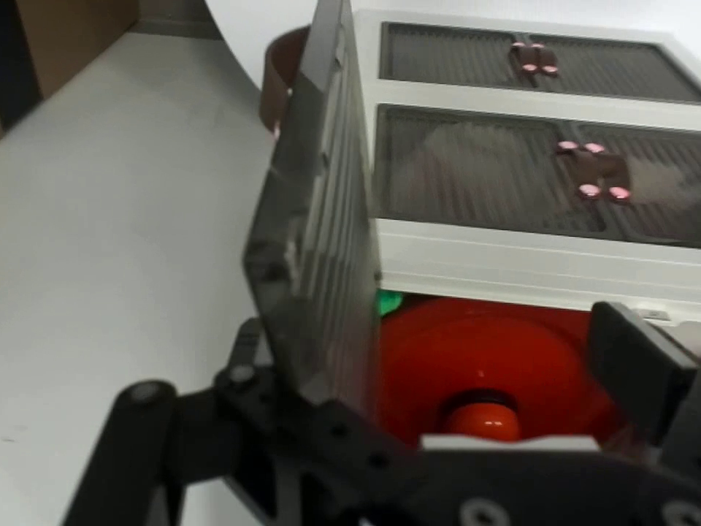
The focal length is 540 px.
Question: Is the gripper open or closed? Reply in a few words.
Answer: The gripper is open.

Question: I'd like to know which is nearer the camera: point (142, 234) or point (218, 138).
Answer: point (142, 234)

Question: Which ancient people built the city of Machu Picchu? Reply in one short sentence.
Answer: The Inca built Machu Picchu.

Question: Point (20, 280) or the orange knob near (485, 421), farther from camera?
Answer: point (20, 280)

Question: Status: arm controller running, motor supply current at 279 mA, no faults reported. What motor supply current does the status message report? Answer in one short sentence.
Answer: The motor supply current is 279 mA.

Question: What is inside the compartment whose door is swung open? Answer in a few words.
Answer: A shiny red object with a knob

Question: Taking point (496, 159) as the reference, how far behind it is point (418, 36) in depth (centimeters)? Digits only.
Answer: 22.8

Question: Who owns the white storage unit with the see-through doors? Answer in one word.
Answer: Unknown

